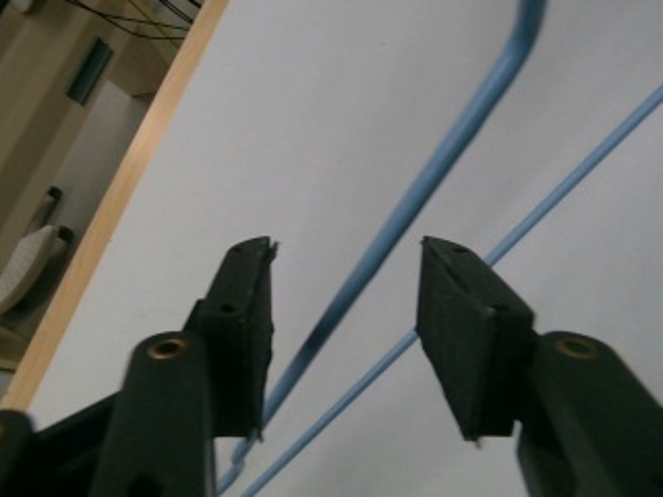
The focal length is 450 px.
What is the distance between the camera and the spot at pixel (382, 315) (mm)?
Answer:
Approximately 233 millimetres
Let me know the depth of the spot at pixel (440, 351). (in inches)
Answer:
Approximately 4 inches
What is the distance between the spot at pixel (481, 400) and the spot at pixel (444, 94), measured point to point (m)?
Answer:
Approximately 0.23 metres
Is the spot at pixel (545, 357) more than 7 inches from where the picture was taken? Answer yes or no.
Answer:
No
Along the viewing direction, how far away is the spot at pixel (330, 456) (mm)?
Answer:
Approximately 217 millimetres
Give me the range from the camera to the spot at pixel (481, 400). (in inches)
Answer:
Approximately 3 inches
